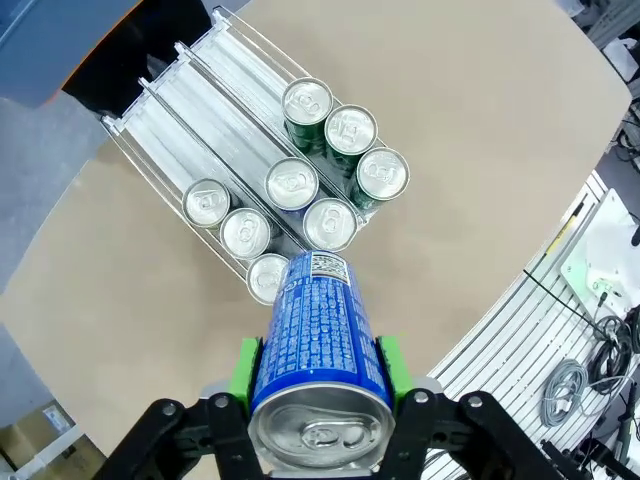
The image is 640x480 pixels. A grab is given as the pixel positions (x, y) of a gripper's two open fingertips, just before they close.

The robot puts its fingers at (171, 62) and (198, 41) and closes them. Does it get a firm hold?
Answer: Yes

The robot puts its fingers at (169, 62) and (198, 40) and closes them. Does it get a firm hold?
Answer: Yes

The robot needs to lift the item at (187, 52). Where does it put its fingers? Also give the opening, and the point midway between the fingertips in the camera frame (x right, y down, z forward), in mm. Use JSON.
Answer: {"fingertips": [[173, 59], [194, 42]], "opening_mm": 42, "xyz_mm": [-213, -295, 472]}

